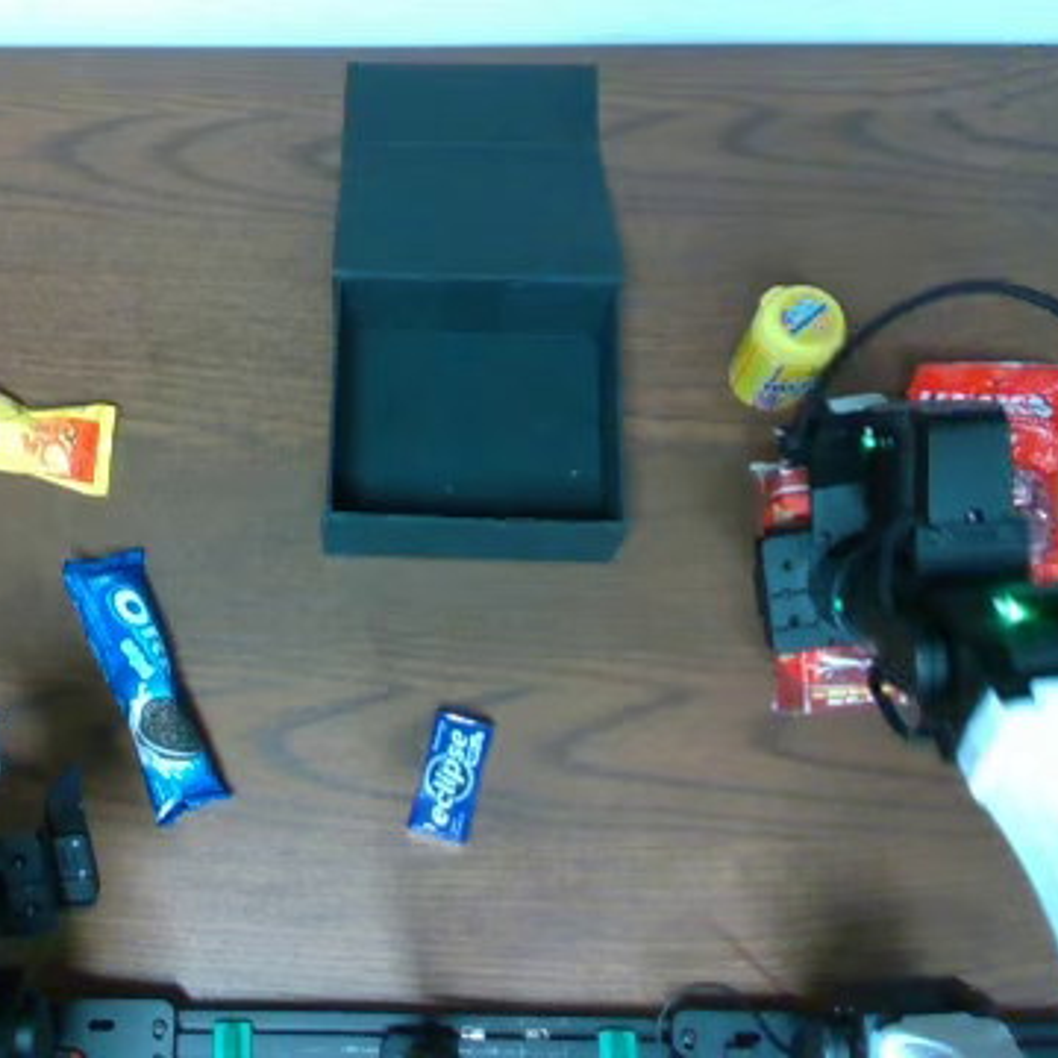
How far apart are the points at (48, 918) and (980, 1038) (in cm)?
46.9
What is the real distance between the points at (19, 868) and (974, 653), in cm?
47.1
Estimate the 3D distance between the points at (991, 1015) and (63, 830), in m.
0.484
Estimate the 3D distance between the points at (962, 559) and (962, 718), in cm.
8.4
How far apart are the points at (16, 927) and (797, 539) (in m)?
0.466
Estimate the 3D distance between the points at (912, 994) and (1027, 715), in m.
0.252
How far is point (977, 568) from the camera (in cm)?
58.5
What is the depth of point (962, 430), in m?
0.578
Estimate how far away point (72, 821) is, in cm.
72.4
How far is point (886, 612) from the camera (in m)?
0.585
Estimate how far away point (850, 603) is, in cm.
65.8
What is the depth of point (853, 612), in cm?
65.3
